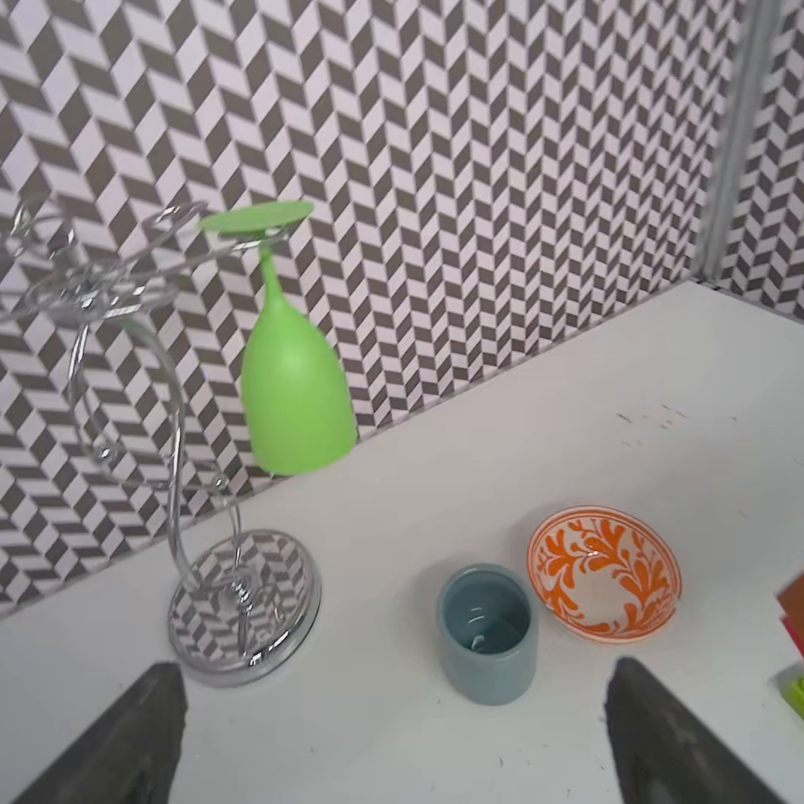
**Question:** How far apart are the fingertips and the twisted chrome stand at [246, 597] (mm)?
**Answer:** 422 millimeters.

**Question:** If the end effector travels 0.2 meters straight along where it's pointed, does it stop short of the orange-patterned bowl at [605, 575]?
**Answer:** Yes.

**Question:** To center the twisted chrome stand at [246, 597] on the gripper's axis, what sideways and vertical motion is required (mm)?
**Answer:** Left: 116 millimeters, then down: 295 millimeters.

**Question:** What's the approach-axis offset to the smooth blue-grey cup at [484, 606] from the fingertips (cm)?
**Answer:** 23.6 centimeters.

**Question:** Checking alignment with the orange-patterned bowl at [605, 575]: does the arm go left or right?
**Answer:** Right.

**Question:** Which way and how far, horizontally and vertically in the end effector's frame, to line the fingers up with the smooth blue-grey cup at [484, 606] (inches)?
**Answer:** Right: 3.7 inches, then down: 10.0 inches.

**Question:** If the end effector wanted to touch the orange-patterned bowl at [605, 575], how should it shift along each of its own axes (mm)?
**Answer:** Right: 202 millimeters, then down: 247 millimeters, then forward: 261 millimeters.

